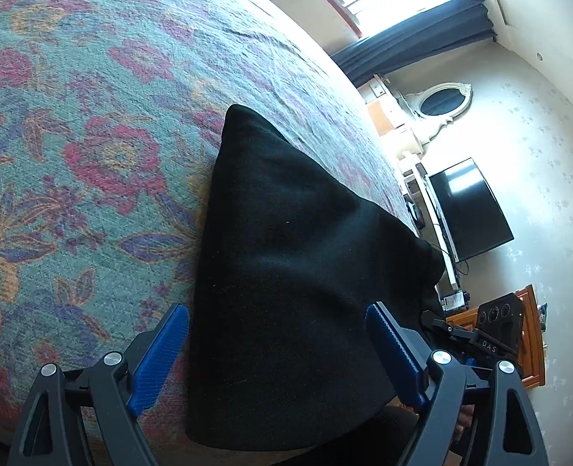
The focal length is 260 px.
Comparing the point at (452,86) with the point at (93,243), the object at greater depth is the point at (452,86).
From the lens, the point at (407,38) is about 2.17 metres away.
The direct distance between the point at (394,35) and the point at (249,54) works out to 3.05 metres.
The point at (315,106) and the point at (452,86) are 3.04 metres apart.
The point at (330,41) lies at roughly 2.49 metres from the camera.
The point at (407,38) lies at a distance from the point at (93,243) of about 3.53 metres.
